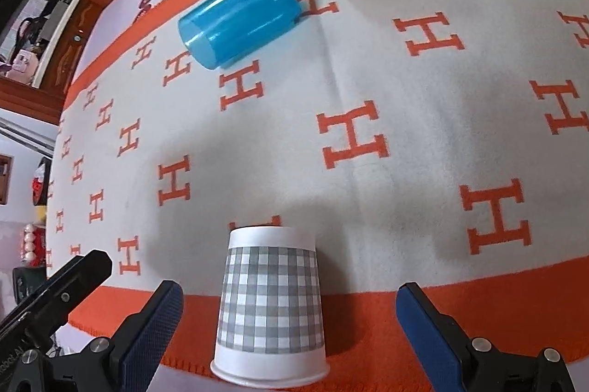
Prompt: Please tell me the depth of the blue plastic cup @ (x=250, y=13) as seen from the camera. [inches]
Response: 8 in.

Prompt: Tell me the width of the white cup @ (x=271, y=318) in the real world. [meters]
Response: 0.06 m.

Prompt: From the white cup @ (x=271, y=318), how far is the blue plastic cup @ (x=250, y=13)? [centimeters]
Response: 24 cm.

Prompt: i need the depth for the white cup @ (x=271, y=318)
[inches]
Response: 5 in.

